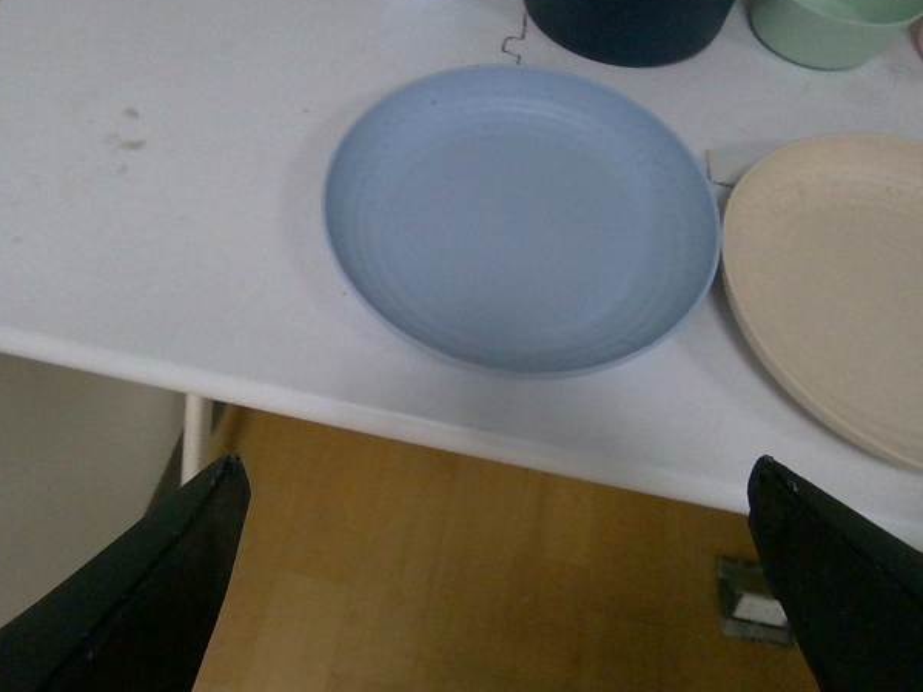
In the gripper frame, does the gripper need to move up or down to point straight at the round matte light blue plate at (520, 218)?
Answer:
down
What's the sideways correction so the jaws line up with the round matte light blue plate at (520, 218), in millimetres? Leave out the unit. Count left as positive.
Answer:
-47
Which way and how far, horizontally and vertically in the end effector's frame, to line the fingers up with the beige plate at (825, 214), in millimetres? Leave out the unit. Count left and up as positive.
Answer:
-233, -56
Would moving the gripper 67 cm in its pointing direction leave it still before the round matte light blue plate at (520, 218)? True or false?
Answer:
false
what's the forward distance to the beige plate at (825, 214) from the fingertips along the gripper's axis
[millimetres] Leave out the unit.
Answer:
281
